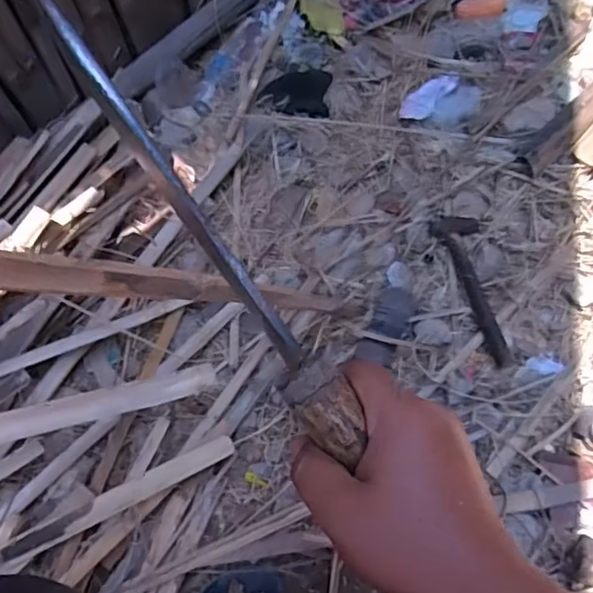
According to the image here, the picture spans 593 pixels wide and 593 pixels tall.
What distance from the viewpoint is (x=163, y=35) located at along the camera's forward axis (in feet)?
3.33

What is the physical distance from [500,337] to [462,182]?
0.25 meters

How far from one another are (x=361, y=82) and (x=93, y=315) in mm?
559

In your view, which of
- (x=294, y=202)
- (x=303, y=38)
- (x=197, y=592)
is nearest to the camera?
(x=197, y=592)

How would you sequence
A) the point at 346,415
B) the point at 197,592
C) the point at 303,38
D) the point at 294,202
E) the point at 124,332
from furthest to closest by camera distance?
1. the point at 303,38
2. the point at 294,202
3. the point at 124,332
4. the point at 197,592
5. the point at 346,415

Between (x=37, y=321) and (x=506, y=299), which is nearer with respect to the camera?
(x=37, y=321)

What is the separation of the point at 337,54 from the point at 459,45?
202 millimetres

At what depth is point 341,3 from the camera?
1.09m

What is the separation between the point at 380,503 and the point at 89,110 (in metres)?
0.79

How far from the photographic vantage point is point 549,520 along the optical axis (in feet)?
2.20

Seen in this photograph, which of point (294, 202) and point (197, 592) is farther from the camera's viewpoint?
point (294, 202)

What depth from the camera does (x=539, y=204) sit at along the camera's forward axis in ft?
2.86

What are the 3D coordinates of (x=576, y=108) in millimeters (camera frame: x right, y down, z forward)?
(426, -283, 927)

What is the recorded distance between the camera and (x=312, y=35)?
1.07 meters

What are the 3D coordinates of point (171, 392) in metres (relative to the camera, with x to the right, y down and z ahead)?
(-0.133, 0.103, 0.639)

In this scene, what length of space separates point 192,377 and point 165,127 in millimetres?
483

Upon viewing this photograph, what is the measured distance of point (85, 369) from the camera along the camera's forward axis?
31.13 inches

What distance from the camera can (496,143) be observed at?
909 mm

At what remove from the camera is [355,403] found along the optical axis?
0.28 metres

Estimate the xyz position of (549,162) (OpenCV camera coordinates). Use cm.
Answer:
(37.7, -19.7, 89.9)

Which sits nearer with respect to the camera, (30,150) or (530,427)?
(530,427)

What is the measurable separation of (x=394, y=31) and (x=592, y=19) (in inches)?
13.45

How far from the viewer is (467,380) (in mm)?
764
